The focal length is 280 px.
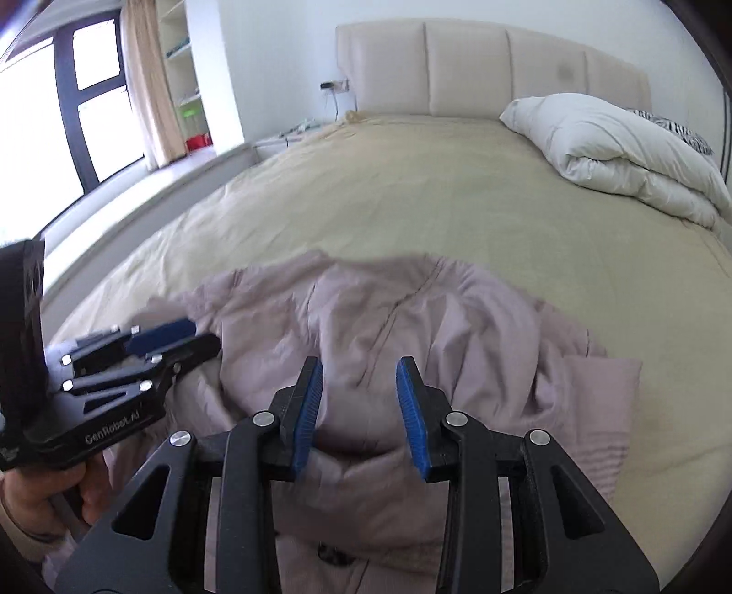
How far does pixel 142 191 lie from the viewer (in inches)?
44.73

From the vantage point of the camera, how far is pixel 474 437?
0.202 feet

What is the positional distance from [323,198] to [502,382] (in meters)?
0.49

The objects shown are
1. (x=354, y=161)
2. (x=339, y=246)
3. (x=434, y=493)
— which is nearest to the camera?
(x=434, y=493)

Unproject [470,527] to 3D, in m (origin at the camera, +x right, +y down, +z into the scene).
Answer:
(0.020, 0.043, 0.037)

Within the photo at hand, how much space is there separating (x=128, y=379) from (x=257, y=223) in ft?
1.37

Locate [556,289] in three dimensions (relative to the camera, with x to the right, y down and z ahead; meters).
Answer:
(0.249, -0.011, 0.306)

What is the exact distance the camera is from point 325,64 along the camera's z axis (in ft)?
4.23

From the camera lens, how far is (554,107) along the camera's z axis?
1.889ft

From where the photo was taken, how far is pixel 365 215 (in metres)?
0.47

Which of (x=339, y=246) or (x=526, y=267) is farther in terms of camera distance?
(x=339, y=246)

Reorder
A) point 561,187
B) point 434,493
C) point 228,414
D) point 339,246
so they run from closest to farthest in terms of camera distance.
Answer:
point 434,493 < point 228,414 < point 339,246 < point 561,187

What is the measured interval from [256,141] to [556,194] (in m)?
1.68

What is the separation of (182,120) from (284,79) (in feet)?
2.79

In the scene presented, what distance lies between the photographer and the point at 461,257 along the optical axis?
37.0cm

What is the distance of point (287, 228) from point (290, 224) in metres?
0.01

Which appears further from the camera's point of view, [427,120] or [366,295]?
[427,120]

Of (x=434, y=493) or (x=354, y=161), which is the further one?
(x=354, y=161)

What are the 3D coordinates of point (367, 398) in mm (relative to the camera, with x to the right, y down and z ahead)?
(3, 55, 149)

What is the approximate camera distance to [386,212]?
47.8 cm

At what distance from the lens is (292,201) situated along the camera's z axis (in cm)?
54.9

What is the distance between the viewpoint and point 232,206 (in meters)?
0.57

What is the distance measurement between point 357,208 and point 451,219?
0.17m
